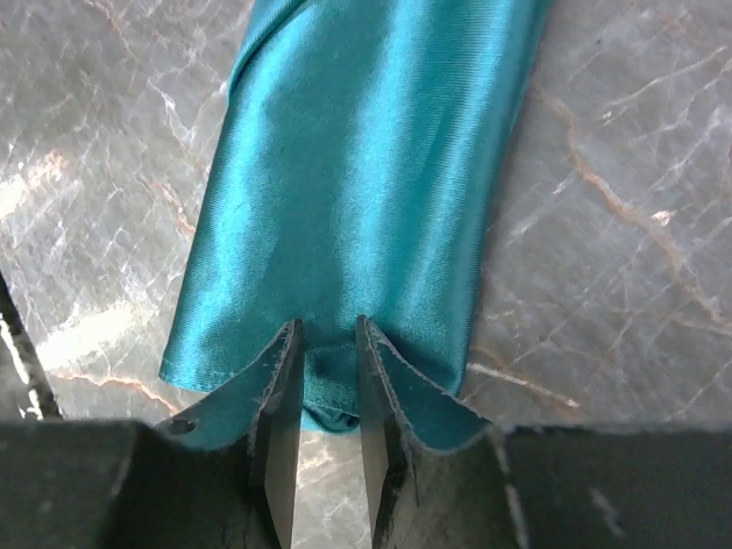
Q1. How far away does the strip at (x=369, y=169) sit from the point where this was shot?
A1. Looks like 14.9 cm.

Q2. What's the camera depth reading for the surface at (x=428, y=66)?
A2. Approximately 14.3 cm.

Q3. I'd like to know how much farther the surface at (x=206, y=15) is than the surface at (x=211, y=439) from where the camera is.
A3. The surface at (x=206, y=15) is farther by 9.7 cm.

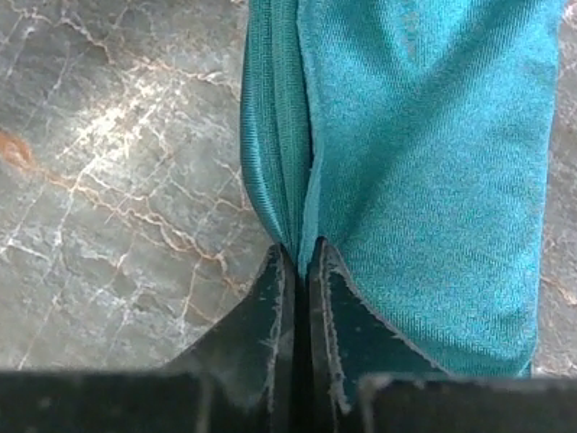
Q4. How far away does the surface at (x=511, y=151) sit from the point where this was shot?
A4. Looks like 15.8 cm.

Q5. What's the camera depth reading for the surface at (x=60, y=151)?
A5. Approximately 14.9 cm.

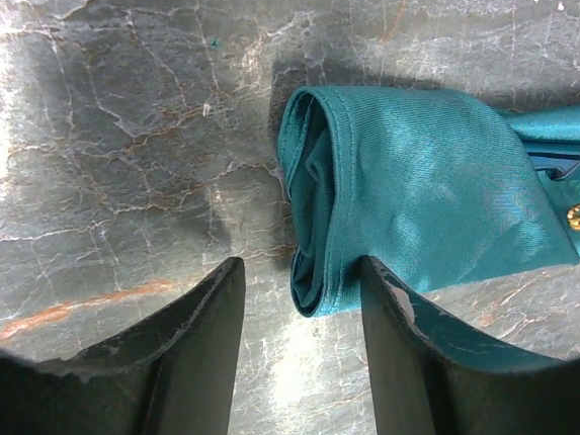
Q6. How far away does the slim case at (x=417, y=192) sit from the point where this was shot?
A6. Looks like 14.2 cm.

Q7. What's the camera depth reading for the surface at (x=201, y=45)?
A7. Approximately 11.8 cm.

